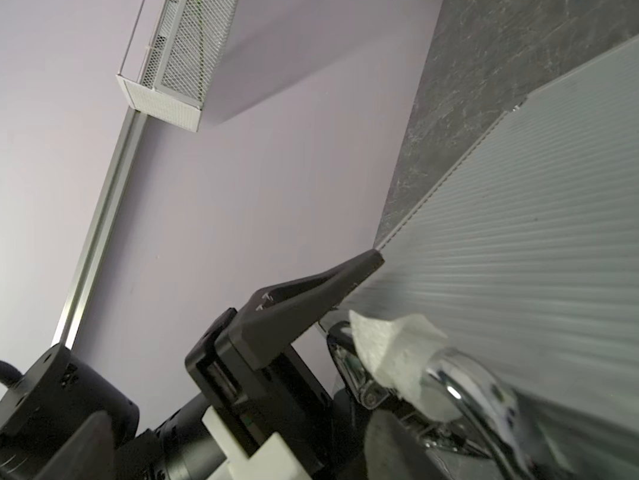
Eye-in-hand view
hey which is further back, point 256,150 or point 363,263
Answer: point 256,150
hey which is further back, point 298,1 or point 85,111
Answer: point 298,1
What is the distance between the camera and point 0,82? (Unit: centimeters)
Answer: 49.1 cm
the depth at point 125,379? (Unit: centimeters)
Answer: 56.3 cm
At what distance from the camera does point 220,212 appear? (Unit: centimeters)
Answer: 58.8 cm
Determine the distance from point 125,379 to point 363,263. (Unit: centimeters)
Answer: 50.2 cm
